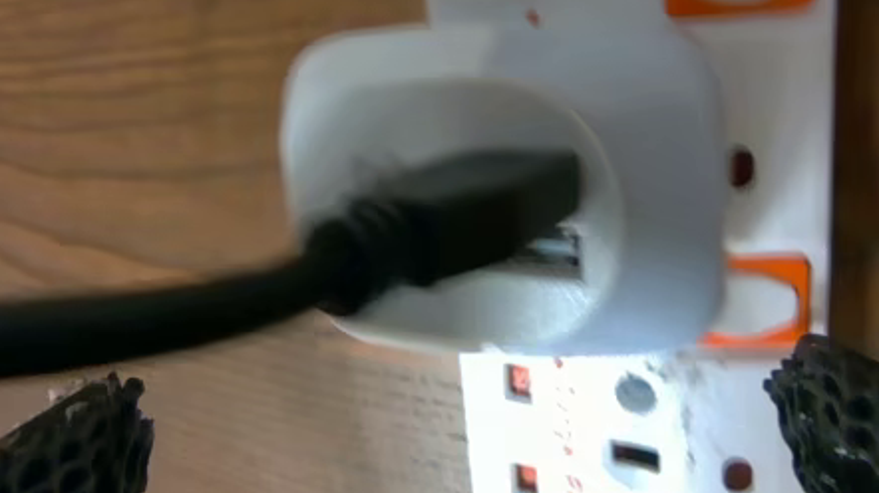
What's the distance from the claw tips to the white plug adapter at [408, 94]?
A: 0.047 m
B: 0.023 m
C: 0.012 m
A
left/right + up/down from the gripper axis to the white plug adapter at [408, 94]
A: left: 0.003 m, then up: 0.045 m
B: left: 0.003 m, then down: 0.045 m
A
